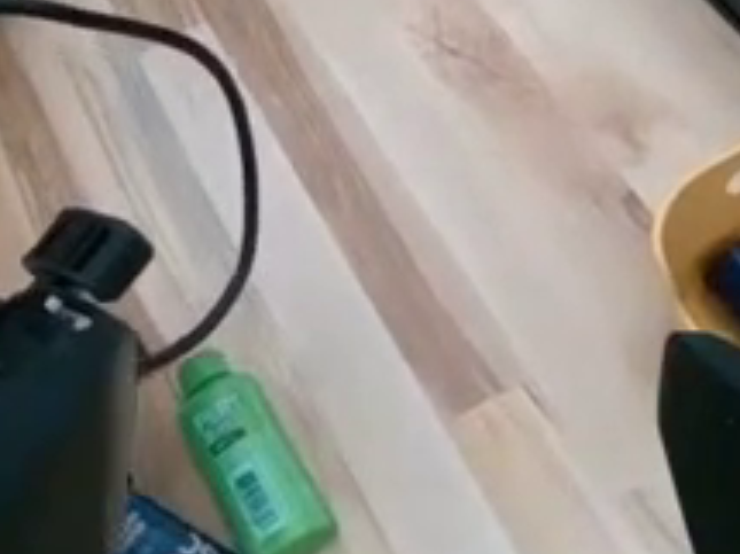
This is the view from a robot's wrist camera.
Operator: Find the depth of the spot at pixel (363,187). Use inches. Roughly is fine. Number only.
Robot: 22
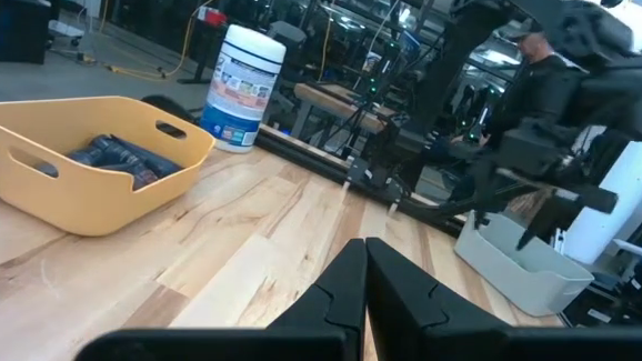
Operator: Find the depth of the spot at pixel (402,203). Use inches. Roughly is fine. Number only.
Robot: 30
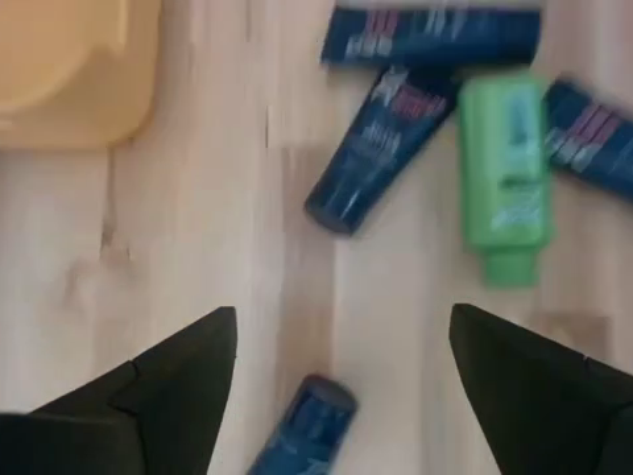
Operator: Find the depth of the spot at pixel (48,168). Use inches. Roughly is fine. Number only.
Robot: 10
